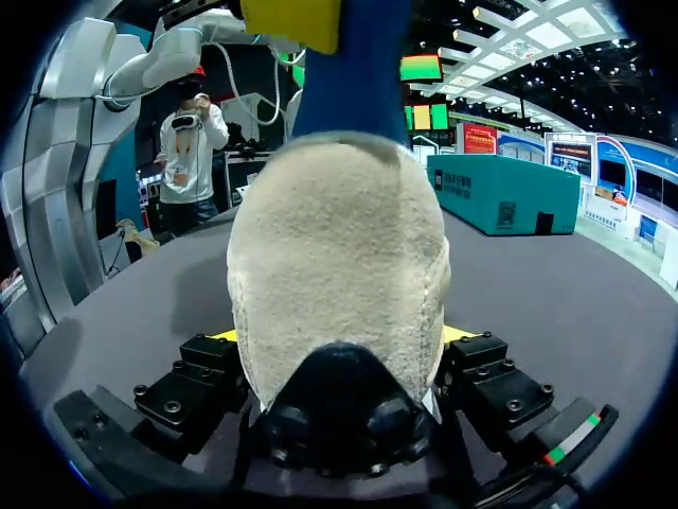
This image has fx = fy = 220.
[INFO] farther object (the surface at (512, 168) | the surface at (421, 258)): the surface at (512, 168)
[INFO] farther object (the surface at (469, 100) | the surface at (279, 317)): the surface at (469, 100)
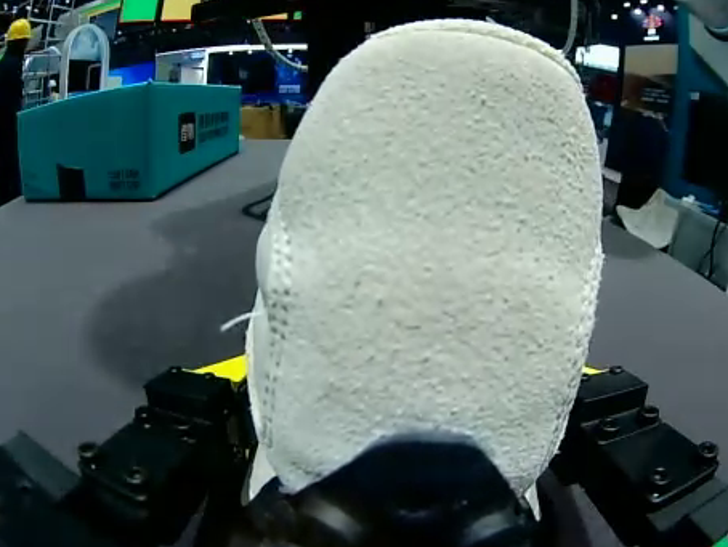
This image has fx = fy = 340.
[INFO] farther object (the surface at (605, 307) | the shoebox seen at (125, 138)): the shoebox seen at (125, 138)
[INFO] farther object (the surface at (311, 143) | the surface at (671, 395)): the surface at (671, 395)
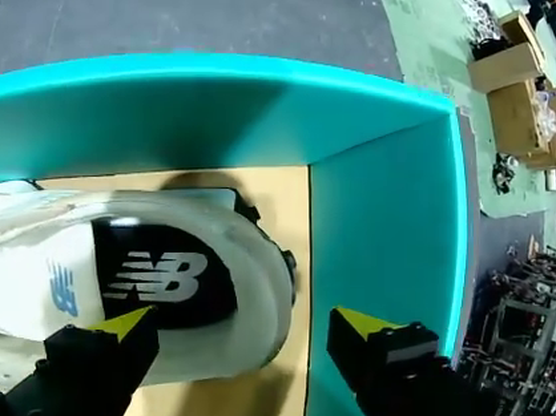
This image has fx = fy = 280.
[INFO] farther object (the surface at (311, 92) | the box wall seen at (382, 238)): the box wall seen at (382, 238)
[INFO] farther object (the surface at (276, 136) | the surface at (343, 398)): the surface at (343, 398)
